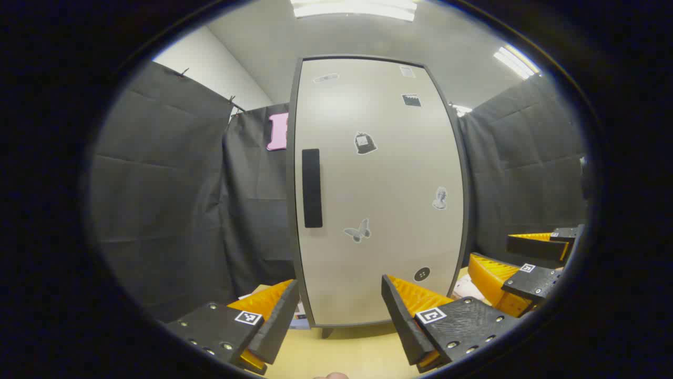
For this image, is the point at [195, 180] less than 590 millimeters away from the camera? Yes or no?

No

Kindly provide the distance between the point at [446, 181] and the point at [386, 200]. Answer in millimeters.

158 millimeters

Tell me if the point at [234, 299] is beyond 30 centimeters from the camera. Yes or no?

Yes

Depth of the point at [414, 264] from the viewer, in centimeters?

31.0 centimeters

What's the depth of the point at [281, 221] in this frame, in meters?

0.933 meters

